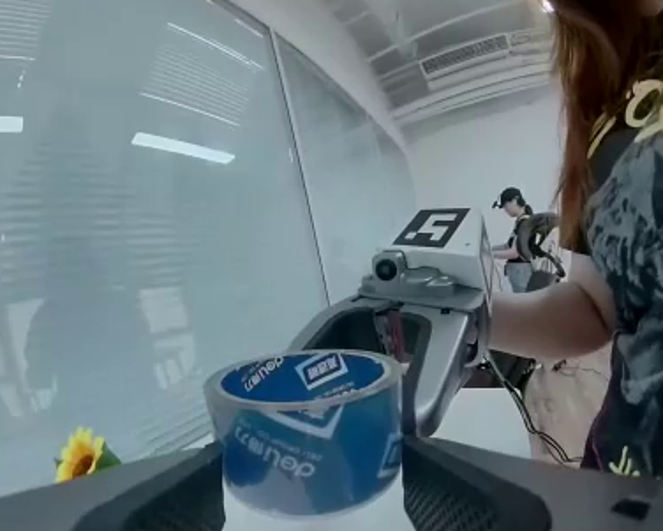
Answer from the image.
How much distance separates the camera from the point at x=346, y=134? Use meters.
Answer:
About 1.500 m
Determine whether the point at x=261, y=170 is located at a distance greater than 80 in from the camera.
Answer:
No
